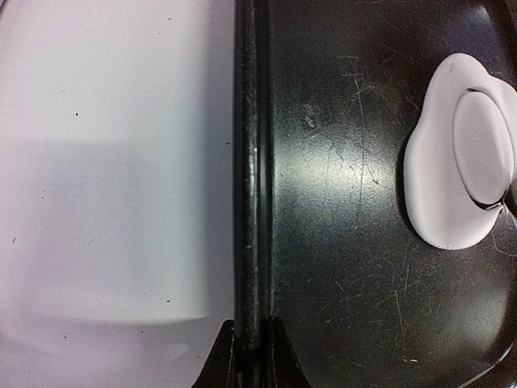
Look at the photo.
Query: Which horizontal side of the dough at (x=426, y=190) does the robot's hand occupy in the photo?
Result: left
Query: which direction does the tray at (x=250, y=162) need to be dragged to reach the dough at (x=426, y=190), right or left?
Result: right
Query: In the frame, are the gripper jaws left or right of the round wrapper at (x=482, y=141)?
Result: left
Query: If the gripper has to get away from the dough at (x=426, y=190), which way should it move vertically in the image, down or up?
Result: down
